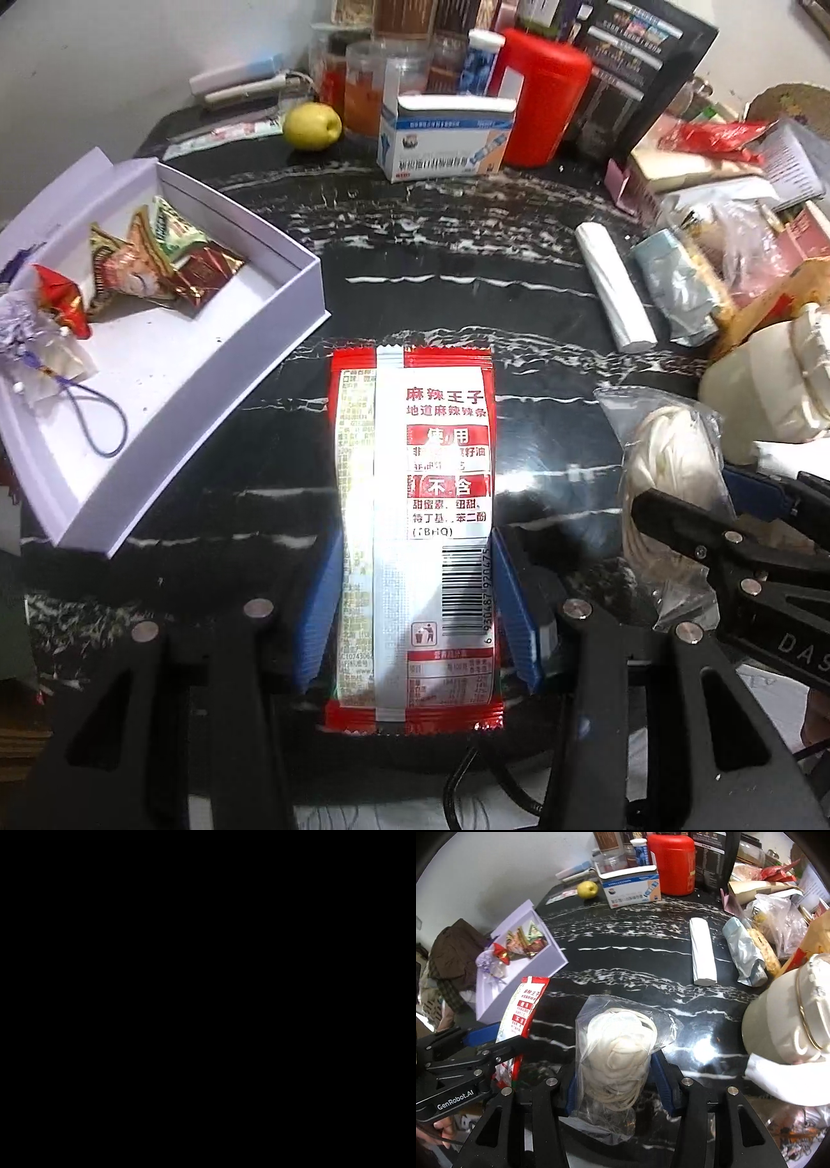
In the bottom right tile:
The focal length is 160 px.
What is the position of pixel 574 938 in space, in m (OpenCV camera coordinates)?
(-0.096, -0.146, 0.299)

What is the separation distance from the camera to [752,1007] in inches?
5.89

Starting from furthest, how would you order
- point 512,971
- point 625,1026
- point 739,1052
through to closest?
point 512,971
point 739,1052
point 625,1026

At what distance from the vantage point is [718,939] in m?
0.225

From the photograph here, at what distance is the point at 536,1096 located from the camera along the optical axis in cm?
6.0

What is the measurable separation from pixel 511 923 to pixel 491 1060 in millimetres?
606

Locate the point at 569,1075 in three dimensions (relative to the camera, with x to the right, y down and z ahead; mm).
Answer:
(-29, 38, 81)

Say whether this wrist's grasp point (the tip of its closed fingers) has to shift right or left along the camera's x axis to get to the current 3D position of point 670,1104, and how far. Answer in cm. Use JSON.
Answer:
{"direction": "right", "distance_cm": 2.3}

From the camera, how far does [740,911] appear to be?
7.57 inches

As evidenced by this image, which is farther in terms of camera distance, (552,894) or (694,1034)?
(552,894)

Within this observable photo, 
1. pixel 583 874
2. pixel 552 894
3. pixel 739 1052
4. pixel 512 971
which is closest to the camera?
pixel 739 1052

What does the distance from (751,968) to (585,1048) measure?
224mm

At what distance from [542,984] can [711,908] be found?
0.351 meters

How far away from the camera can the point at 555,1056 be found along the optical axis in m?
0.222

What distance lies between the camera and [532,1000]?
140 millimetres

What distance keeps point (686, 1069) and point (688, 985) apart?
0.115 metres

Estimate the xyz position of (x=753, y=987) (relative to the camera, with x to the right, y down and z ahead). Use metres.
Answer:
(0.208, -0.033, 0.184)

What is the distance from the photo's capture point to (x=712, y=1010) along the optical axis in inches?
7.56

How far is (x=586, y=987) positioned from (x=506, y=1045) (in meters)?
0.160

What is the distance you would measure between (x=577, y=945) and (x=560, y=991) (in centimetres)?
9.8

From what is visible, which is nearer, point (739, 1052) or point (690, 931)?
point (739, 1052)

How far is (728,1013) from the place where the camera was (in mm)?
184

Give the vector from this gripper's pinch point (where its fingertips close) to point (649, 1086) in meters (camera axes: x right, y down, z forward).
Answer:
(0.035, 0.062, 0.052)

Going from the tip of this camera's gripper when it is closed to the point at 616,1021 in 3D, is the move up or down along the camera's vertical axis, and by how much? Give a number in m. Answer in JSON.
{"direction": "up", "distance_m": 0.028}

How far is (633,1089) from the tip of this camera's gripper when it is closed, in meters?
0.037

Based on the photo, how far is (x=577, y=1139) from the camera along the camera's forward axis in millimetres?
171
